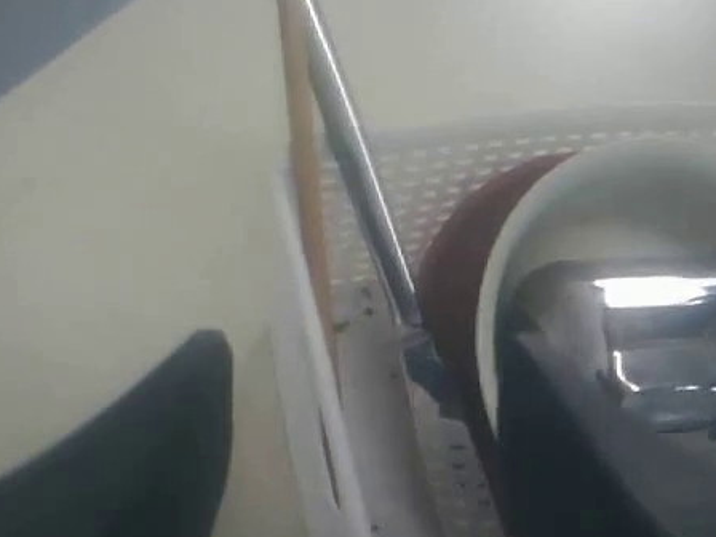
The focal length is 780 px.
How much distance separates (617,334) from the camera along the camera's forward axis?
0.206 meters

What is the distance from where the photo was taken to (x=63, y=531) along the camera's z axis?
0.216ft

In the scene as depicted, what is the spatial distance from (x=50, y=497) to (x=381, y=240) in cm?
16.5

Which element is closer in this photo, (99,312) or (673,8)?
(99,312)

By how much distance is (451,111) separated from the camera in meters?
0.376

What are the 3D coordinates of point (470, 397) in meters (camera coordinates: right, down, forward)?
(0.031, 0.035, 0.221)

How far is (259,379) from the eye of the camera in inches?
11.22

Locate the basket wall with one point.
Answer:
[320, 435]

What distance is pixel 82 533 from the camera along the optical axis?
66 mm

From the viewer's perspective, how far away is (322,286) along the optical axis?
0.205 metres

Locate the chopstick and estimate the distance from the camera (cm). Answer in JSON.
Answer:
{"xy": [293, 85], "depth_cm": 21.9}

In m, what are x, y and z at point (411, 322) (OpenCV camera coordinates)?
(0.016, 0.016, 0.235)

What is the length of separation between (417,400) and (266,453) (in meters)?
0.063

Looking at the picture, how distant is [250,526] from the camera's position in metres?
0.259

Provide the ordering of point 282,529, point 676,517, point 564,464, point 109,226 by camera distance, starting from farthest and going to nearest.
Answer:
point 109,226 > point 282,529 > point 564,464 > point 676,517

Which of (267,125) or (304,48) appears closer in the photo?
(304,48)

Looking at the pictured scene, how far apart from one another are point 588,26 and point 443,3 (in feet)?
0.278

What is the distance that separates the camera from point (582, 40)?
0.423 m

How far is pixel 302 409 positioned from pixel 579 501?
0.200m
